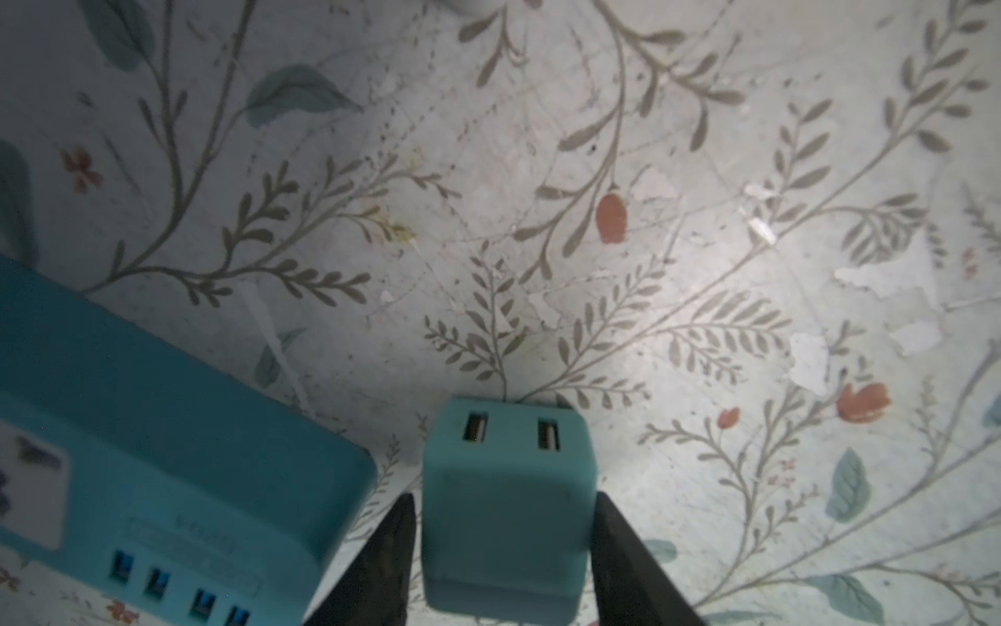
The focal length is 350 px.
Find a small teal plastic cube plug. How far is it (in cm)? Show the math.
Pixel: (503, 520)
Endpoints: (421, 502), (592, 520)
Size in the image = sqrt((592 - 421)**2 + (520 - 502)**2) = 172 px
Physical size ~ 3.9 cm
Distance from the camera = focal length * physical size / size in the image = 350 * 3.9 / 172 = 7.9 cm
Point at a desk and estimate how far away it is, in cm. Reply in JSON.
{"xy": [704, 217], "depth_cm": 8.1}
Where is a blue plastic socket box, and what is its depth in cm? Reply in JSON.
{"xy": [162, 433], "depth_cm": 8.3}
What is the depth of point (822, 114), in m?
0.073
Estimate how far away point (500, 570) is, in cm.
8.3
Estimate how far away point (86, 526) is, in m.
0.085
